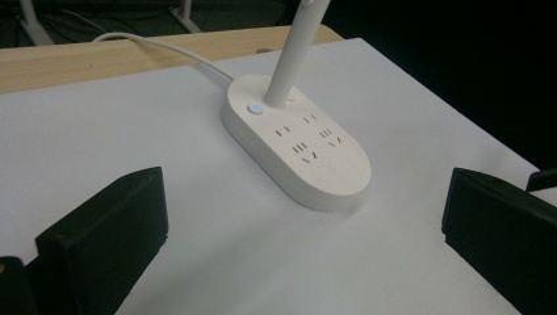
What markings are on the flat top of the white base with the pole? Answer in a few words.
groups of narrow dark socket slots
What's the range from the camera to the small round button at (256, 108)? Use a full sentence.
The estimated depth of the small round button at (256, 108) from the camera is 288 millimeters.
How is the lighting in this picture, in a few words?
dim, with a dark background
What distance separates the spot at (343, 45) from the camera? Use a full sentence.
The estimated depth of the spot at (343, 45) from the camera is 551 millimeters.
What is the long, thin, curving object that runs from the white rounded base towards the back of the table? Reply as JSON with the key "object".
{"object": "power cord"}
